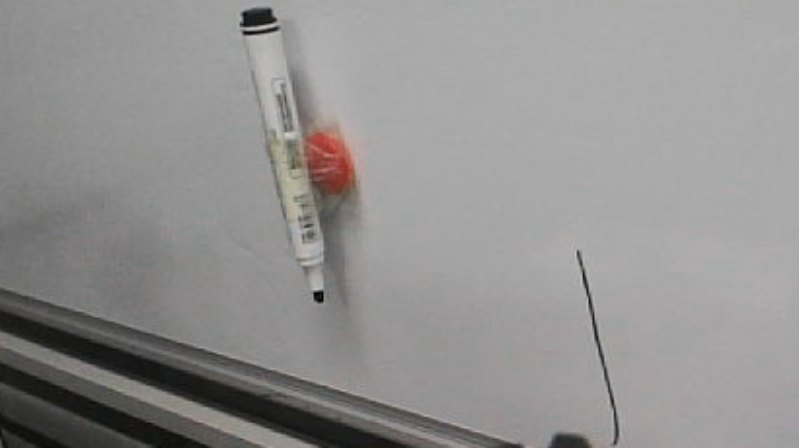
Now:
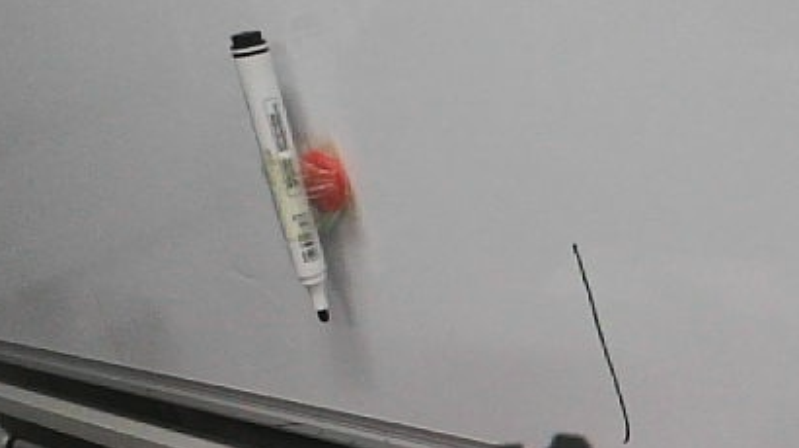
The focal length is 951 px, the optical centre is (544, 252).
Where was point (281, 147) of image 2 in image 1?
[287, 127]
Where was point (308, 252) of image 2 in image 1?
[308, 233]
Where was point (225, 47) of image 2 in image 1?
[234, 19]
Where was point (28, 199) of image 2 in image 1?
[20, 148]
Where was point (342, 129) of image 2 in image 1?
[349, 112]
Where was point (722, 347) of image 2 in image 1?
[718, 363]
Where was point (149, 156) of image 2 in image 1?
[148, 119]
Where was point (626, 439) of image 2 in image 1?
[616, 437]
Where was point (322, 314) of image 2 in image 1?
[318, 295]
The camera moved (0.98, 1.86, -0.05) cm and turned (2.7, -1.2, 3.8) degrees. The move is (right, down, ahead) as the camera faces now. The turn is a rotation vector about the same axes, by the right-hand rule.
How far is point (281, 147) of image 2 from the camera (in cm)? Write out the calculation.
Same point in image 1: (287, 127)
Lens distortion: small
Corrected for the turn = (287, 127) rotated by (-2.7, 1.2, -3.8) degrees = (303, 189)
Parallax in y = 189 − 147 = 42 px
Pixels from centre = 189 − 252 = -63 px
Depth = (focal length × move down − pixels from centre × move ahead) / parallax = (951 × 1.86 − (-63) × (-0.05)) / 42 = (1768.86 − 3.15) / 42 = 1765.71 / 42 = 42.0 cm
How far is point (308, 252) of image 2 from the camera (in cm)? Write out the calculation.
Same point in image 1: (308, 233)
Lens distortion: small
Corrected for the turn = (308, 233) rotated by (-2.7, 1.2, -3.8) degrees = (330, 293)
Parallax in y = 293 − 252 = 41 px
Pixels from centre = 293 − 252 = 41 px
Depth = (focal length × move down − pixels from centre × move ahead) / parallax = (951 × 1.86 − 41 × (-0.05)) / 41 = (1768.86 − (-2.05)) / 41 = 1770.91 / 41 = 43.2 cm
